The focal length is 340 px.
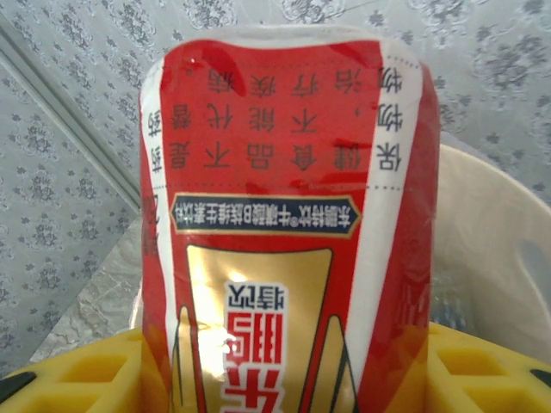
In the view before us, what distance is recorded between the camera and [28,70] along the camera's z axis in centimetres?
53.3

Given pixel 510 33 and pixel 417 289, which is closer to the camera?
pixel 417 289

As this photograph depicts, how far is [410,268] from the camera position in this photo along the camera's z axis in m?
0.061

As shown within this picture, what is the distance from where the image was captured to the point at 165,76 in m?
0.061

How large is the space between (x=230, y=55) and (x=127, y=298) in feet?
2.042

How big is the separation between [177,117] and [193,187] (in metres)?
0.013

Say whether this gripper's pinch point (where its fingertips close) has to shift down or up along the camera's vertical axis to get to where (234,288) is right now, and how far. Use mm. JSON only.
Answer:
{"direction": "up", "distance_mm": 21}

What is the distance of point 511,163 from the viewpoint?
361 millimetres

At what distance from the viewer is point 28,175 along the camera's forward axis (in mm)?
574

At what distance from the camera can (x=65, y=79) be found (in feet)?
1.807

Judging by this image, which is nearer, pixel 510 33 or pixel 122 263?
pixel 510 33

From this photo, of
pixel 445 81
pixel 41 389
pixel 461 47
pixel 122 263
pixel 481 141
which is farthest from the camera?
pixel 122 263

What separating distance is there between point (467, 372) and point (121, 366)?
0.235 ft

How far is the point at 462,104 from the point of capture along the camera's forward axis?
331 millimetres

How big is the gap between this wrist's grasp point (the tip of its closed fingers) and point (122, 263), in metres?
0.637

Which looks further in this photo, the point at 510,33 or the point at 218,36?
the point at 510,33

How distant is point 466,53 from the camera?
0.294 metres

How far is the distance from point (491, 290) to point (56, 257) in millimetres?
704

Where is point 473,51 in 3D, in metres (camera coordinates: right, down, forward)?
(0.172, -0.136, 0.290)

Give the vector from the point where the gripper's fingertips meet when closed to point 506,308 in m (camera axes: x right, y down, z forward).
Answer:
(0.171, 0.041, 0.156)

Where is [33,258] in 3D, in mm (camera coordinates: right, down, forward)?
(-441, 94, 602)

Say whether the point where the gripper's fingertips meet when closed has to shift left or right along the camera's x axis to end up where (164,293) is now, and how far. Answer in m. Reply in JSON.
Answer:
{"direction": "left", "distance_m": 0.022}

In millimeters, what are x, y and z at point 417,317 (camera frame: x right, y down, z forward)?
(26, 21, 62)

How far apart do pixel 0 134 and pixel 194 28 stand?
1.267 ft

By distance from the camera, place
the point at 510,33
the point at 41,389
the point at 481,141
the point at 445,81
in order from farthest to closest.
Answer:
1. the point at 481,141
2. the point at 445,81
3. the point at 510,33
4. the point at 41,389

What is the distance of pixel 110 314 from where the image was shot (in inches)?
22.92

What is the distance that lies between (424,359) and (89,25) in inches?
21.00
